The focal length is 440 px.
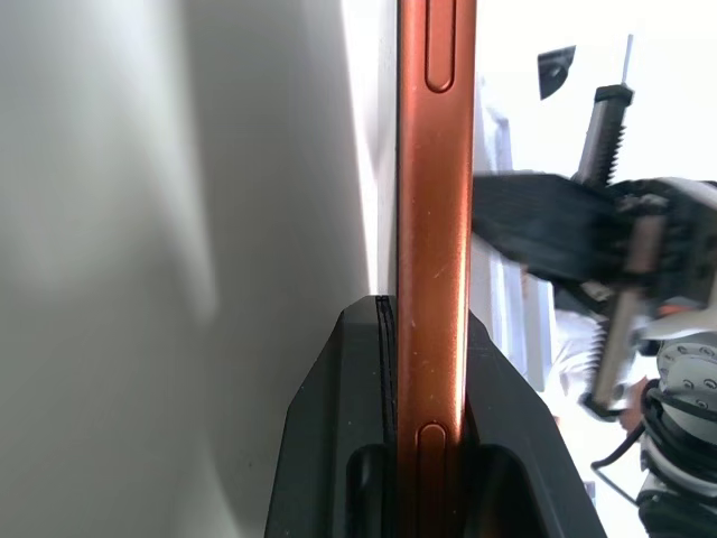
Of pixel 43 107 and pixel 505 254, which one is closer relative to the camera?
pixel 43 107

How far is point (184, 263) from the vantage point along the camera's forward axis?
7.8 cm

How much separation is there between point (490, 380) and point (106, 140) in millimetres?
72

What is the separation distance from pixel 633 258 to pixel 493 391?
103 millimetres

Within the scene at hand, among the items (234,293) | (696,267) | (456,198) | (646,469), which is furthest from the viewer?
(646,469)

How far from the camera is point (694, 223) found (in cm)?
13.7

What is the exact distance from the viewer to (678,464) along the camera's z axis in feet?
0.807

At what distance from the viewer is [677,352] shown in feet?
0.717

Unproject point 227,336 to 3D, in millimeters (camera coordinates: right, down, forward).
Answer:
(-25, 12, 82)

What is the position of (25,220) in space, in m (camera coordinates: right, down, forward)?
(-0.047, -0.007, 0.060)

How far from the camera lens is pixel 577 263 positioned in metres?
0.146

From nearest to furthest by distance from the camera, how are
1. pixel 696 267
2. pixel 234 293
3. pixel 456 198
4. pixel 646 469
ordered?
pixel 456 198 → pixel 234 293 → pixel 696 267 → pixel 646 469

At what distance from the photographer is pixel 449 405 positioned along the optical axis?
5.9 centimetres

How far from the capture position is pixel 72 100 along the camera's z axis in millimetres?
65

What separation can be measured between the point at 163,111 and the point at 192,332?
39mm

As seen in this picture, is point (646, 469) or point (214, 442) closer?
point (214, 442)

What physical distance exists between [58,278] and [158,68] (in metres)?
0.039

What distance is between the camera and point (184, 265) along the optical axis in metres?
0.078

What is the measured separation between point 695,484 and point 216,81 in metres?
0.308

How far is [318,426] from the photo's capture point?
0.202 feet

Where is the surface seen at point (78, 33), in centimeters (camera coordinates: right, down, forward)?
(-4.3, -3.6, 6.6)

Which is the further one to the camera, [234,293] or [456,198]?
[234,293]

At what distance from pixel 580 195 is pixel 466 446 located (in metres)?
0.109
